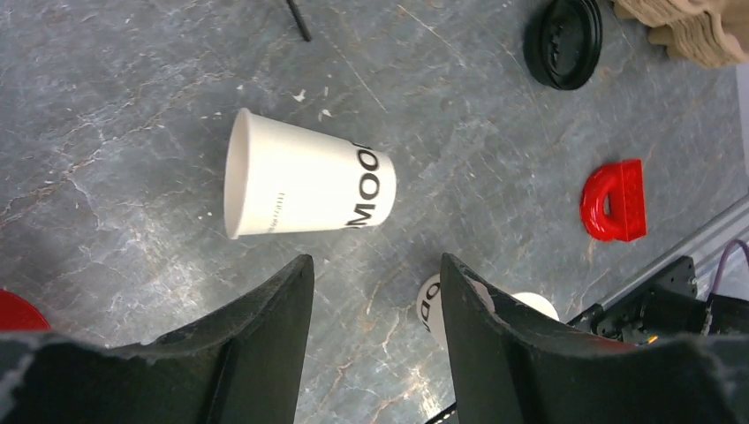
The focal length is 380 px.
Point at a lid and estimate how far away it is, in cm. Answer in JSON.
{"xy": [565, 30], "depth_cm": 38.7}
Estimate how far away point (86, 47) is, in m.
0.255
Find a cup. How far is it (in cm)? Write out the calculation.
Location: (307, 183)
Opposite edges: (225, 174), (395, 174)
Span in the image = 395 - 225 = 170 px
True span: about 11.9 cm
Distance = focal length * true span / span in the image = 380 * 11.9 / 170 = 26.6 cm
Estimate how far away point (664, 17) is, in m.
0.378
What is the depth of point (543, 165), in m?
0.420
